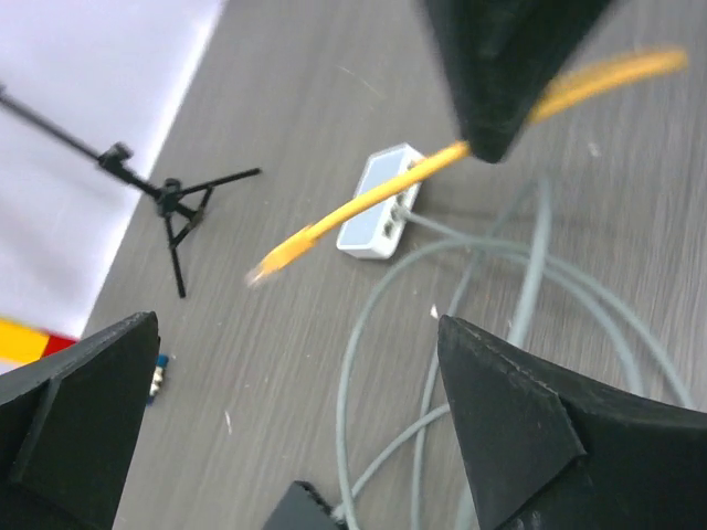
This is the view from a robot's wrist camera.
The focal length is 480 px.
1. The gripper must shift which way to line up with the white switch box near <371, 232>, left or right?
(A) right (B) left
A
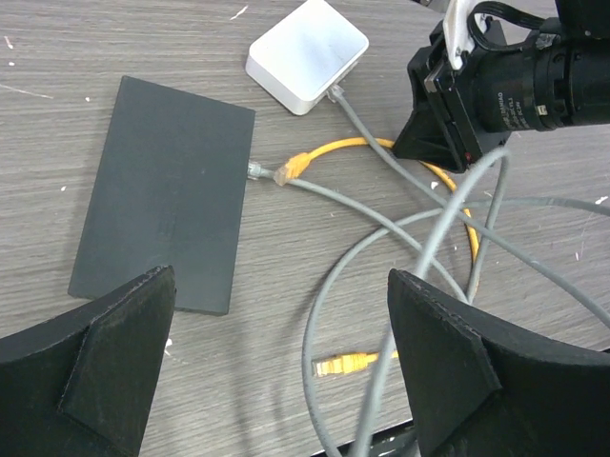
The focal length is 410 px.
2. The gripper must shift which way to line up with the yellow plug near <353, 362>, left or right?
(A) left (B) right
B
